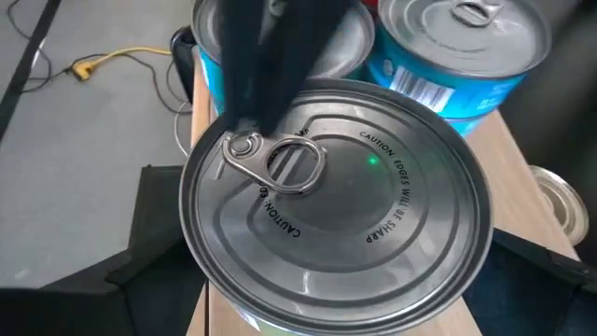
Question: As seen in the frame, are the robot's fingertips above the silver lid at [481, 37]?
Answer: No.

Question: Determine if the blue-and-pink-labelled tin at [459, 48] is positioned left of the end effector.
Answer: no

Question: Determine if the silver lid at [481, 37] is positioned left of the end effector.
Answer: no

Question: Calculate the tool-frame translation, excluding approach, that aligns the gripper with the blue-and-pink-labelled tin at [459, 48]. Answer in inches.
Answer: You'd move 2.5 inches right and 2.4 inches up.

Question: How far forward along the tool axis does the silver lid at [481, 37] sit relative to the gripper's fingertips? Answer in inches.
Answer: Approximately 2.4 inches.

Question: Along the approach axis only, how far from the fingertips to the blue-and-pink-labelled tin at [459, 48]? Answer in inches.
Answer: It's 2.1 inches.

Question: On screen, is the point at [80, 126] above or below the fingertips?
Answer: In the 2D image, the point at [80, 126] is above the fingertips.

